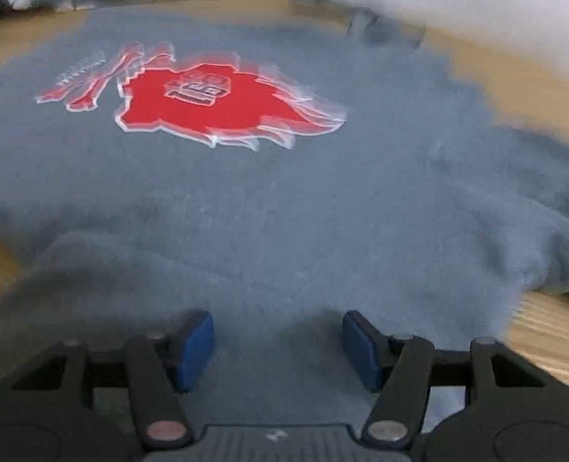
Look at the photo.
How far is pixel x=381, y=0 beyond pixel x=392, y=398 as seen from the camera? Roughly is fine. Say it as you would aloud. Answer: five hundred sixty-five millimetres
What's the range from the camera to pixel x=535, y=27? Roughly is fine. Say it as you would aloud. Answer: five hundred forty-one millimetres
How far into the scene is pixel x=502, y=357, counting from the camera? Roughly is fine. Say it as you would aloud. Answer: eighty-three millimetres
What's the range from the camera to pixel x=298, y=434? Roughly is fine. Say it as you would aloud. Answer: fifty-eight millimetres
Depth estimate for pixel x=160, y=461, please. Roughly is fine. Say it as you would aloud. Answer: forty-nine millimetres
